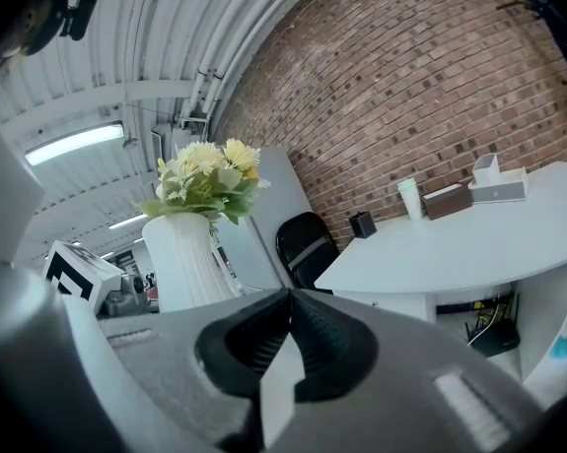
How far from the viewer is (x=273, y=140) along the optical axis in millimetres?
1164

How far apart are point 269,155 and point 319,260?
2.503ft

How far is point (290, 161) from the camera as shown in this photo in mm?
1133

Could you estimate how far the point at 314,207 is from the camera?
1150mm

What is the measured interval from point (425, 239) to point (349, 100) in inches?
33.05

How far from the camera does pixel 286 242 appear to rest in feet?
2.637

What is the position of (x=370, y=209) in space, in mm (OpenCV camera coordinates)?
(546, -104, 854)

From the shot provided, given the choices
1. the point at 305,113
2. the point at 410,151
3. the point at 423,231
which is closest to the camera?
the point at 423,231

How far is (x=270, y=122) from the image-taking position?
1111 mm

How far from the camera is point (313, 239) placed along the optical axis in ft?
3.022

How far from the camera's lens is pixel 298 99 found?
2.855 ft

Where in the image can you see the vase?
[184, 260]

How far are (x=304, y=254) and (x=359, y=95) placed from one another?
99.2 centimetres

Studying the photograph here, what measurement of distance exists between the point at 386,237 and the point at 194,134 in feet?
7.915

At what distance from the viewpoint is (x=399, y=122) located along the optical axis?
55.0 cm

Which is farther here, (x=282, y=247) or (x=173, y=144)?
(x=173, y=144)

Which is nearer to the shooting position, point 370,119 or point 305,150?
point 370,119

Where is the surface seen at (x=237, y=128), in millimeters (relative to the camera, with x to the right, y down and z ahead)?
(-526, -1092, 1438)
